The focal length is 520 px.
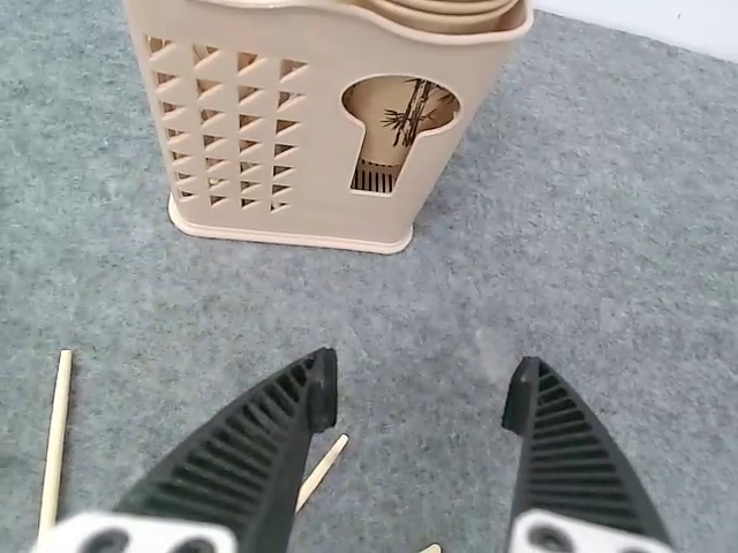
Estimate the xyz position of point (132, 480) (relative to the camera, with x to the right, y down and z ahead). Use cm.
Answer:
(-11.3, 9.3, 23.8)

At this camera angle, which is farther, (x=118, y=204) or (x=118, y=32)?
(x=118, y=32)

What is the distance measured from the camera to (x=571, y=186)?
1.267ft

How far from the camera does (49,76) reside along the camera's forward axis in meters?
0.332

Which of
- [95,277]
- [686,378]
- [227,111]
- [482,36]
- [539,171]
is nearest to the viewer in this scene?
[482,36]

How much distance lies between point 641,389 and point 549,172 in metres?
0.166

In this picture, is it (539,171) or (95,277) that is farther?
(539,171)

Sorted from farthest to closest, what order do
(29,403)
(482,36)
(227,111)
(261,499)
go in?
(29,403)
(227,111)
(482,36)
(261,499)

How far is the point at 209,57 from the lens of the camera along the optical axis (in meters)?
0.190

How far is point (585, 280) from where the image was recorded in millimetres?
348

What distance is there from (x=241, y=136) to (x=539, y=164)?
0.244 m

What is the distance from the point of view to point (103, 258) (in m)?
0.283

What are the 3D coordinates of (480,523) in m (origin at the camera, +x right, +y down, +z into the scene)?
(0.050, 0.124, 0.262)

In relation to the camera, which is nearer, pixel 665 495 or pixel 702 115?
pixel 665 495

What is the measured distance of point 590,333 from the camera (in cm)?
32.9

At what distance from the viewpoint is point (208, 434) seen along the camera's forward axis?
3.78 inches

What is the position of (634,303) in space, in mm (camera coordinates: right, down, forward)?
(169, 18, 347)

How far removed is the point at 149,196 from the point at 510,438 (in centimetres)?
24.9

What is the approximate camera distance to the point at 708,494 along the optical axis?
0.970 ft

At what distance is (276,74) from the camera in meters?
0.196

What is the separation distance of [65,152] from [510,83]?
327 millimetres

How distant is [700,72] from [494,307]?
363mm

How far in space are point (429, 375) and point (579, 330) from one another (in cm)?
10.6
